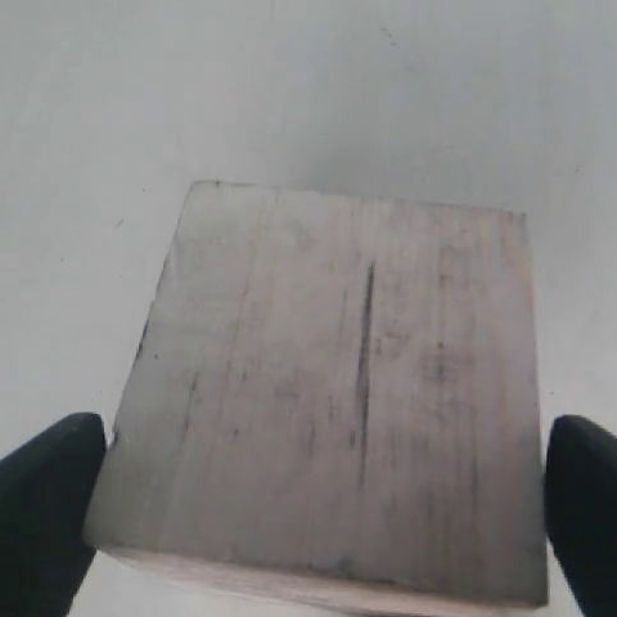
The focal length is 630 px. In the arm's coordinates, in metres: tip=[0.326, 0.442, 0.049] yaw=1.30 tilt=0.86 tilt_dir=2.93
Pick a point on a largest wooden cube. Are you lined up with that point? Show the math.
Largest wooden cube: pixel (341, 373)
Spot straight below the gripper: (323, 451)
Gap right in the image ≈ 0.004 m
Gap up in the image ≈ 0.013 m
Image right, in the arm's axes = (cos(yaw), sin(yaw)) = (cos(1.30), sin(1.30)) = (0.267, 0.964)
Image up, in the arm's axes = (-sin(yaw), cos(yaw)) = (-0.964, 0.267)
Move = gap right * image right + gap up * image up = 0.004 * (0.267, 0.964) + 0.013 * (-0.964, 0.267) = (-0.011, 0.007) m
Goal = tip + move = (0.326, 0.442) + (-0.011, 0.007) = (0.315, 0.449) m
Distance to move = sqrt((-0.011)^2 + 0.007^2) = 0.013 m
Lined up (within 0.02 m)? 0.013 < 0.02, so yes
